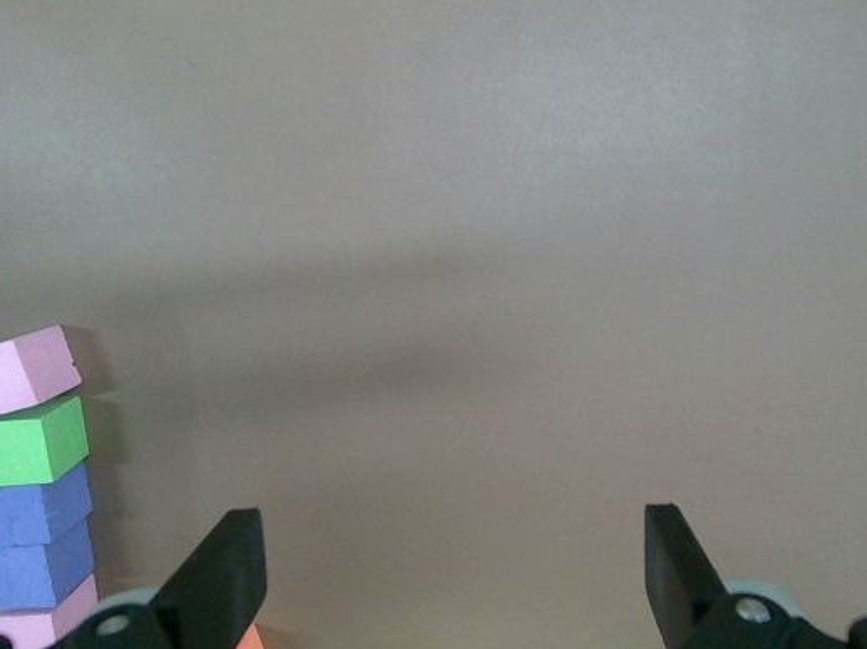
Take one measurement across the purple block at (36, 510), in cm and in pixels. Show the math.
True size ≈ 5.4 cm
Edge pixels: (30, 486), (45, 542)
Apparent size = √((45 - 30)² + (542 - 486)²) = 58 px
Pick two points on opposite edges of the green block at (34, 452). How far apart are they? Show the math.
True size ≈ 6.6 cm
Edge pixels: (25, 410), (41, 482)
Apparent size = √((41 - 25)² + (482 - 410)²) = 74 px
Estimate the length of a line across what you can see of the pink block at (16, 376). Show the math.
True size ≈ 5.9 cm
Edge pixels: (5, 341), (26, 406)
Apparent size = √((26 - 5)² + (406 - 341)²) = 68 px
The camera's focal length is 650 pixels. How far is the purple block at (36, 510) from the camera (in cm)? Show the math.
Distance = focal length × true size / apparent size = 650 × 5.4 / 58 = 60.5 cm
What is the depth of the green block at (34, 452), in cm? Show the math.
Distance = focal length × true size / apparent size = 650 × 6.6 / 74 = 58.0 cm
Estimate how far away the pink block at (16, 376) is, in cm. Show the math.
Distance = focal length × true size / apparent size = 650 × 5.9 / 68 = 56.4 cm
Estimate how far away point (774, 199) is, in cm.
58.3
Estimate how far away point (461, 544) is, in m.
0.642
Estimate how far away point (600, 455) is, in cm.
62.6
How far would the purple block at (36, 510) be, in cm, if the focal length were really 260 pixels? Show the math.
Distance = focal length × true size / apparent size = 260 × 5.4 / 58 = 24.2 cm
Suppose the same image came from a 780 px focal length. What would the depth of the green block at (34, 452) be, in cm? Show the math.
Distance = focal length × true size / apparent size = 780 × 6.6 / 74 = 69.6 cm
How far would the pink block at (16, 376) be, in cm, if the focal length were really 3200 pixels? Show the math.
Distance = focal length × true size / apparent size = 3200 × 5.9 / 68 = 277.6 cm
